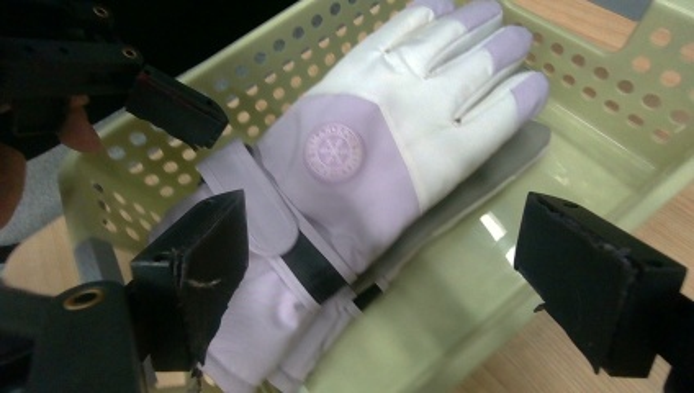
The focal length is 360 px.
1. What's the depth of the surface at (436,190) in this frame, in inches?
It's 6.6 in away.
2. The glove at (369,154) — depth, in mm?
Around 178 mm.
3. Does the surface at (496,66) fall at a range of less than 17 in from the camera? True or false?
True
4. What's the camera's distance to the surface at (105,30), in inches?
Its depth is about 5.9 in.
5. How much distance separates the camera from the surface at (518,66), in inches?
Depth: 7.8 in.
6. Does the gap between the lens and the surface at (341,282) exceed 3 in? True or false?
True
